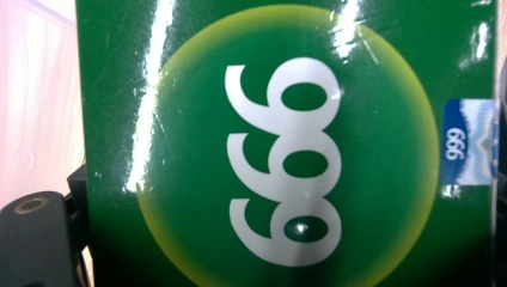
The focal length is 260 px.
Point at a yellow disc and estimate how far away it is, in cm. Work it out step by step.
Location: (287, 148)
Endpoints: (151, 145), (438, 145)
Apparent span = 438 - 151 = 287 px
Physical span ≈ 7.0 cm
Depth = focal length × physical span / apparent span = 260 × 7.0 / 287 = 6.3 cm
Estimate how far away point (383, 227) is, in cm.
6.4
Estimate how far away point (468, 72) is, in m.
0.060
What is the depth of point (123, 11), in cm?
6.1
